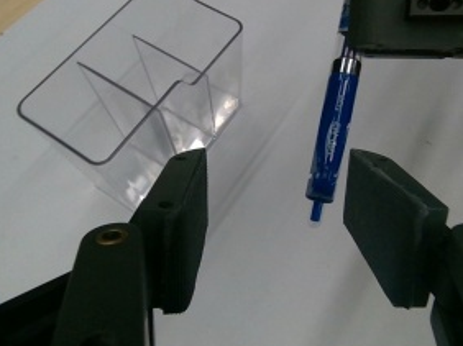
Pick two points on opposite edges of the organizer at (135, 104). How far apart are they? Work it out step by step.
True size ≈ 10.0 cm
Edge pixels: (96, 32), (202, 146)
Size in the image = sqrt((202 - 96)^2 + (146 - 32)^2) = 156 px
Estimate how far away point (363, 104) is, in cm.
30.9
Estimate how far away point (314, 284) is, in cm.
25.0
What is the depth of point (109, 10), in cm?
34.4
